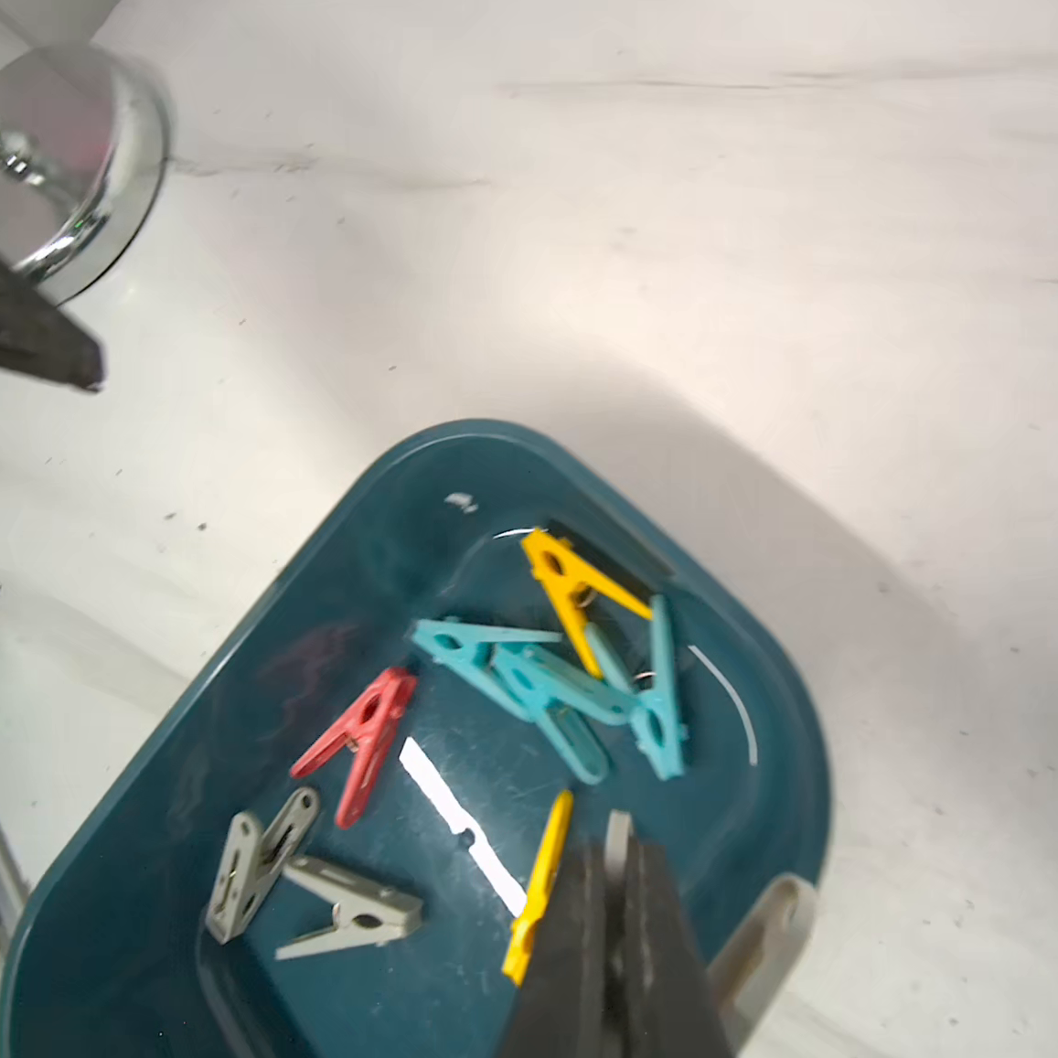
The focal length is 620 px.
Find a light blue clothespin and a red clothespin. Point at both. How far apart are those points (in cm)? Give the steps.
Light blue clothespin: pixel (542, 710), depth ~ 21.4 cm
Red clothespin: pixel (366, 726), depth ~ 22.8 cm
Difference in the image plane ~ 6.8 cm
Depth difference = 22.8 - 21.4 = 1.4 cm
Distance = sqrt(difference in the image plane**2 + depth difference**2) = sqrt(6.8**2 + 1.4**2) = 6.9 cm
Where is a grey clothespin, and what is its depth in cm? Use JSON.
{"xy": [378, 913], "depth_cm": 21.3}
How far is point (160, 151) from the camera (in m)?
0.338
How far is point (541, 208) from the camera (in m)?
0.272
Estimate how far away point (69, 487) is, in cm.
30.3
